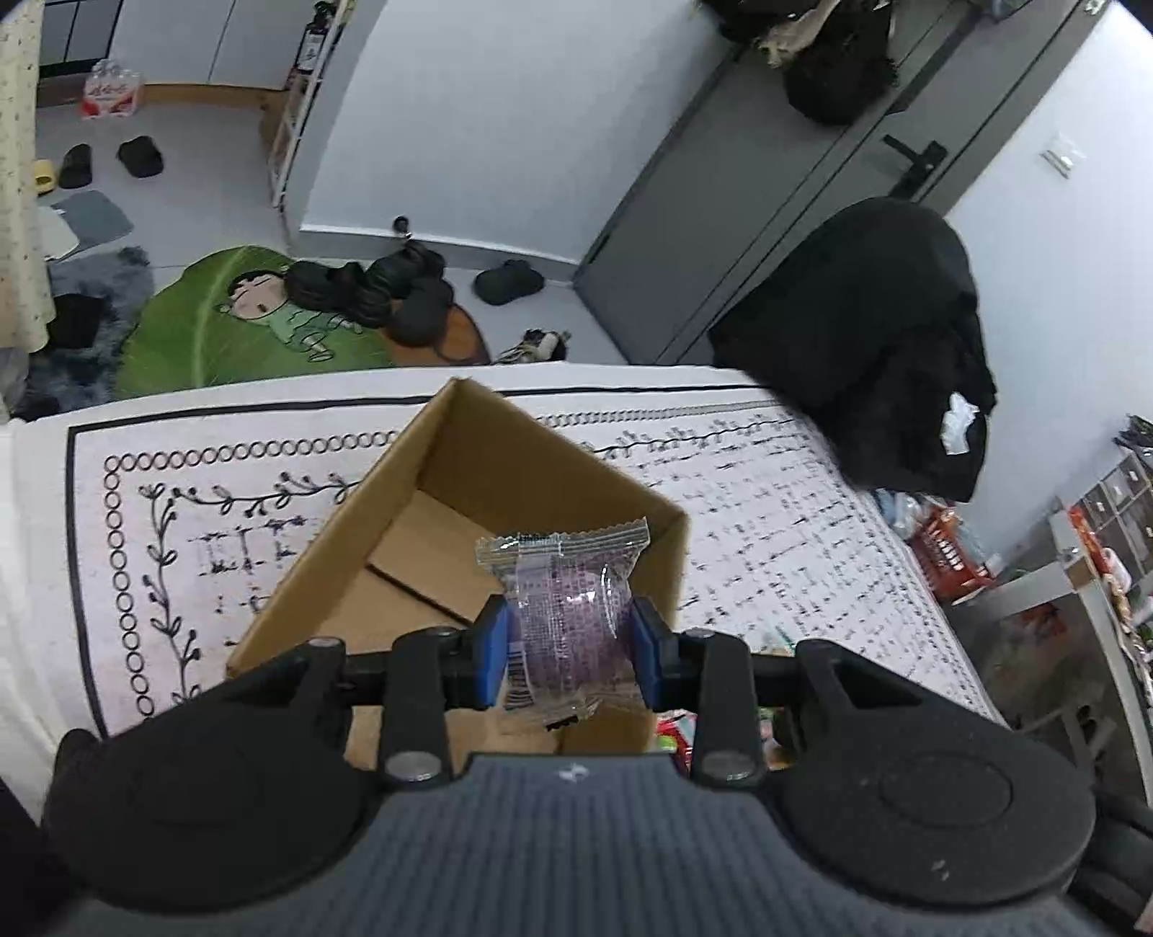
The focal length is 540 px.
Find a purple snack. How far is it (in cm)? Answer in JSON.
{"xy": [565, 620], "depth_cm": 13.8}
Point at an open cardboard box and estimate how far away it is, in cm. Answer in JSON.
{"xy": [403, 569], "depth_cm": 29.0}
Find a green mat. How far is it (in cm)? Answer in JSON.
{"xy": [239, 317], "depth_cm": 88.8}
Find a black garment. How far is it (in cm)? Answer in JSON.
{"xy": [870, 339], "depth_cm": 58.1}
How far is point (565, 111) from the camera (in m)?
1.122
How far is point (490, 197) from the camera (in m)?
1.267
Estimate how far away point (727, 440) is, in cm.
56.0
